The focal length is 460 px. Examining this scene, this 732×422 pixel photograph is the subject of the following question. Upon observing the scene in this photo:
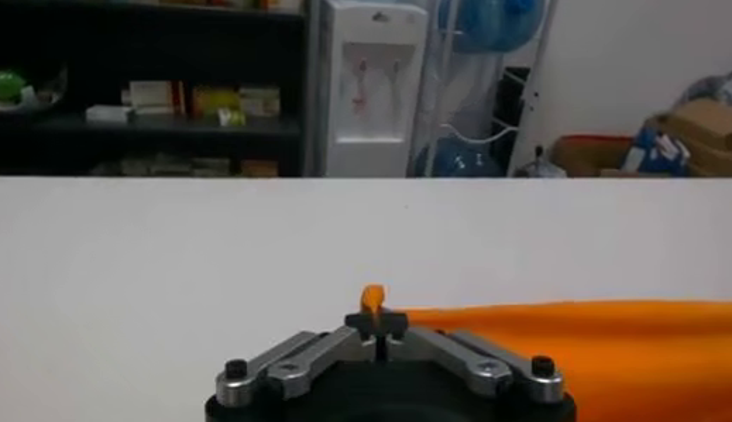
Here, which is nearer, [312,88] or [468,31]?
[468,31]

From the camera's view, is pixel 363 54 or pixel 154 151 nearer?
pixel 363 54

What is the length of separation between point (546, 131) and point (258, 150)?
1.302 meters

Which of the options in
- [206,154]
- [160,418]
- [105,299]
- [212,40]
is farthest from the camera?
[206,154]

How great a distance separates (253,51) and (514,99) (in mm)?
1016

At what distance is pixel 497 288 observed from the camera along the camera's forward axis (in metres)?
0.392

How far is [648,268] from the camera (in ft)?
1.441

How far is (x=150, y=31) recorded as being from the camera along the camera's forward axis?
1611 millimetres

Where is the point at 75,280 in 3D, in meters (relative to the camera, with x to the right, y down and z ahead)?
(-0.227, 0.054, 0.353)

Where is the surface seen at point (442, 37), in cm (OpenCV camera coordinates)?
(26.7, -61.1, 163.4)

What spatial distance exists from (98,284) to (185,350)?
4.14 inches

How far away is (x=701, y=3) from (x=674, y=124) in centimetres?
50.9

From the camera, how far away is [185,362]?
0.972 feet

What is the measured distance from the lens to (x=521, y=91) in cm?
174.8

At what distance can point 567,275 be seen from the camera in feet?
1.371

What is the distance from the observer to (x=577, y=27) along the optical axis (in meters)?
1.933

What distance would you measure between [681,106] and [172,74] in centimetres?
222.2

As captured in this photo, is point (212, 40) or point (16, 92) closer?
point (16, 92)

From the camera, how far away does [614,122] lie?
2.191 meters

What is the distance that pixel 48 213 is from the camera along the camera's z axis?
0.428m

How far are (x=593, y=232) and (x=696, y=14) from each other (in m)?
2.101

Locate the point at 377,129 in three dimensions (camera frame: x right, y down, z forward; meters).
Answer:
(0.037, -0.281, 1.598)

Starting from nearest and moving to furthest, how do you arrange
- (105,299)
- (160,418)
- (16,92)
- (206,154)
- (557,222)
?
(160,418), (105,299), (557,222), (16,92), (206,154)
